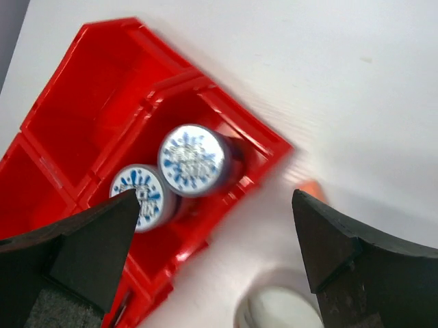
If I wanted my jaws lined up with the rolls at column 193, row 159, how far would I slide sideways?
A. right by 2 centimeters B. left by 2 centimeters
B. left by 2 centimeters
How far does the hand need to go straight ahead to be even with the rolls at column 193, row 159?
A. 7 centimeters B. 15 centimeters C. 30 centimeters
A. 7 centimeters
